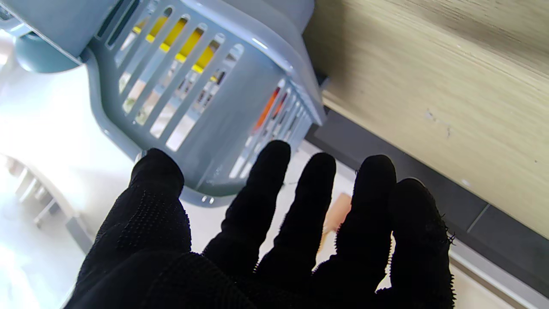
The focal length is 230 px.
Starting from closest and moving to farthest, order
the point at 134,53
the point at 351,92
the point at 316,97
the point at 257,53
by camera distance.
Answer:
the point at 257,53, the point at 134,53, the point at 316,97, the point at 351,92

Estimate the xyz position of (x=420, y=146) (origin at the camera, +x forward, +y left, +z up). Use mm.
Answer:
(384, -253, 20)

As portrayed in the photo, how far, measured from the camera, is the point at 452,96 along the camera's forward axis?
20.5 centimetres

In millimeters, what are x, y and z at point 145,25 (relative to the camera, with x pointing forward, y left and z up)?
(209, 110, 120)

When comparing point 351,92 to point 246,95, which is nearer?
point 246,95

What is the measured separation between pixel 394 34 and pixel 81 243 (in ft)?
3.249

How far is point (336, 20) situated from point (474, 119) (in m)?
0.157

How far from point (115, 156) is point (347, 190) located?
2.408 feet

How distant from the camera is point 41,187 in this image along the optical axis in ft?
2.730

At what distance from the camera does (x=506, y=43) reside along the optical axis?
0.418 ft

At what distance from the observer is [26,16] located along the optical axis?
17.0 cm

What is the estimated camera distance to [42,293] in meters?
0.751

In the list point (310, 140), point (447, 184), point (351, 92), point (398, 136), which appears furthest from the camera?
point (310, 140)

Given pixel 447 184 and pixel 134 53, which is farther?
pixel 447 184

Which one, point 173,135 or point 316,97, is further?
point 316,97

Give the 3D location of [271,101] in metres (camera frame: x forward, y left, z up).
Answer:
(0.214, -0.004, 0.053)

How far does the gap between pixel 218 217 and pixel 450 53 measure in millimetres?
603

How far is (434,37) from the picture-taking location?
15.8 cm

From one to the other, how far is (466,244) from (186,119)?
22.60 inches

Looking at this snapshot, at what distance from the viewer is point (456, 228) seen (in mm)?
471

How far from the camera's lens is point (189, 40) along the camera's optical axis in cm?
20.3

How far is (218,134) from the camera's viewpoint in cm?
18.6

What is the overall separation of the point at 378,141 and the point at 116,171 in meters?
0.794
